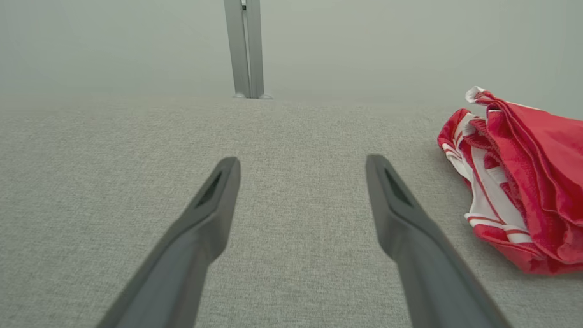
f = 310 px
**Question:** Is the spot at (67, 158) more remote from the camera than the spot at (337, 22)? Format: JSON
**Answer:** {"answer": false}

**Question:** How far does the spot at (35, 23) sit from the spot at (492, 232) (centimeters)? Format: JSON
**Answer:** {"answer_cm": 100.5}

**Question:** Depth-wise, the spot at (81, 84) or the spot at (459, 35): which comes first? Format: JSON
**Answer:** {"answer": "spot at (459, 35)"}

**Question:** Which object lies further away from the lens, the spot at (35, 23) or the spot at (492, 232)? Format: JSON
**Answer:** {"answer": "spot at (35, 23)"}

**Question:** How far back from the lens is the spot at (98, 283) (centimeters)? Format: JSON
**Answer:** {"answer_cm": 22.7}

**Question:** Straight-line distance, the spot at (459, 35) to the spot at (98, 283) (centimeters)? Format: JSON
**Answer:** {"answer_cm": 74.6}

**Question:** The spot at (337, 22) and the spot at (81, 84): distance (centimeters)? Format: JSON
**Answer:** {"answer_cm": 69.0}

